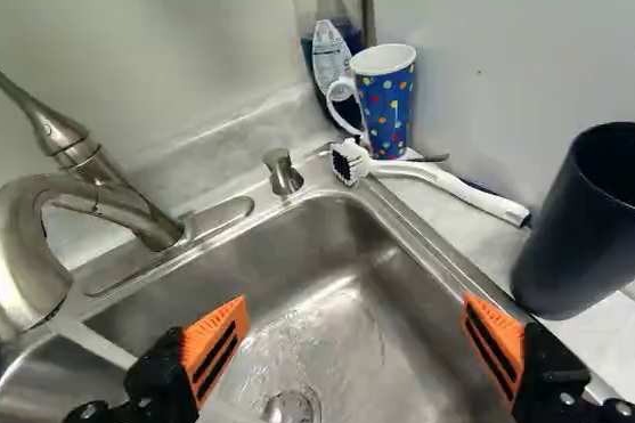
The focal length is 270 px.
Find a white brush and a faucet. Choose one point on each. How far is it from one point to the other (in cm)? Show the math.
White brush: pixel (353, 164), depth ≈ 39.6 cm
Faucet: pixel (64, 139), depth ≈ 26.8 cm
Difference across the image ≈ 29.4 cm
Depth difference = 39.6 - 26.8 = 12.8 cm
Distance = sqrt(difference across the image^2 + depth difference^2) = sqrt(29.4^2 + 12.8^2) = 32.1 cm
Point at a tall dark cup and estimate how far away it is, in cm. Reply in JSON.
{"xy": [624, 205], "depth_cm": 14.6}
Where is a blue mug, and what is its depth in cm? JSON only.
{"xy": [383, 113], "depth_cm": 37.9}
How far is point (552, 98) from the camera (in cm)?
24.8
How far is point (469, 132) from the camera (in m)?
0.354
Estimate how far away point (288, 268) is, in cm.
48.7
